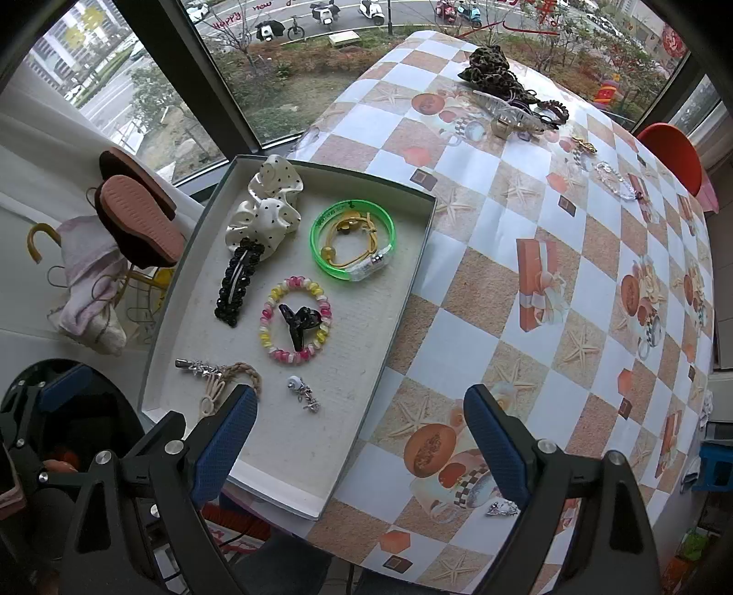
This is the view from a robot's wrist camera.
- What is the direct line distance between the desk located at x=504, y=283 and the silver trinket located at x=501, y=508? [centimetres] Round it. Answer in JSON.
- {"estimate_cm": 22}
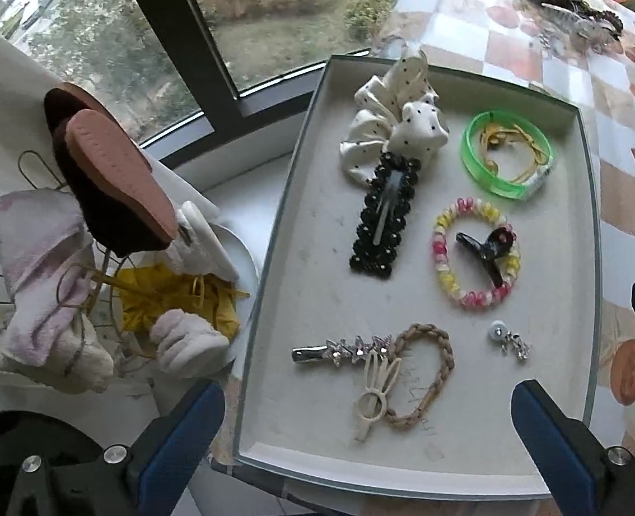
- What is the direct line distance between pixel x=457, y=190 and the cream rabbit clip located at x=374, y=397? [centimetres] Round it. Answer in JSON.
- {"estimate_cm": 15}
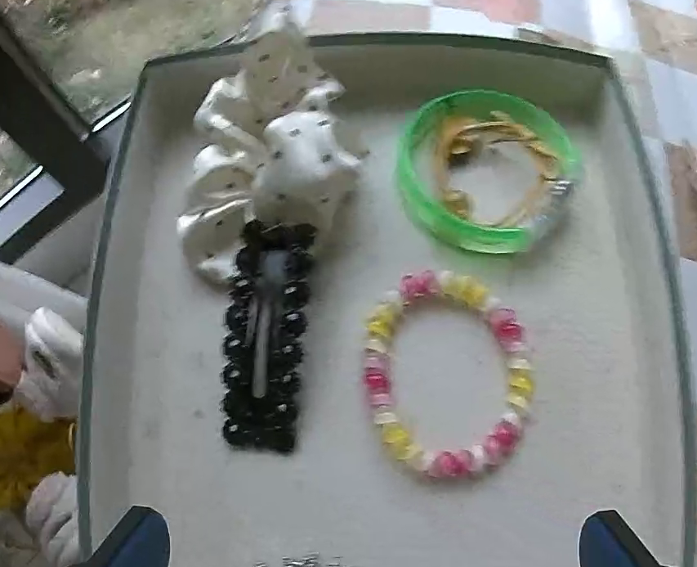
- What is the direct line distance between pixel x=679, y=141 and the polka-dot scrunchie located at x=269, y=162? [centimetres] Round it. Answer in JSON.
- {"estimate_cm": 21}
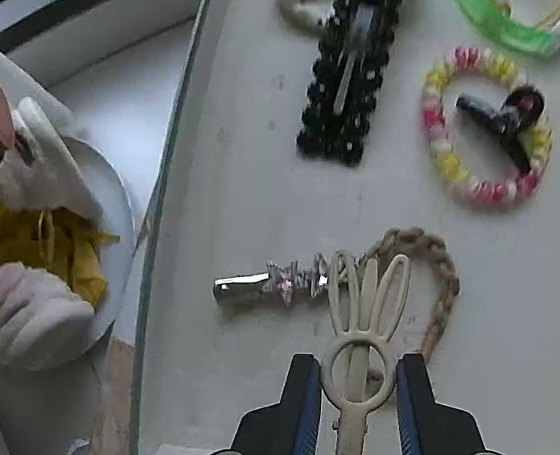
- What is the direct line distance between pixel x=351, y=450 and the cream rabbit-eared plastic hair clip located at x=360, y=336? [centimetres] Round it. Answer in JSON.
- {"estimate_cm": 3}
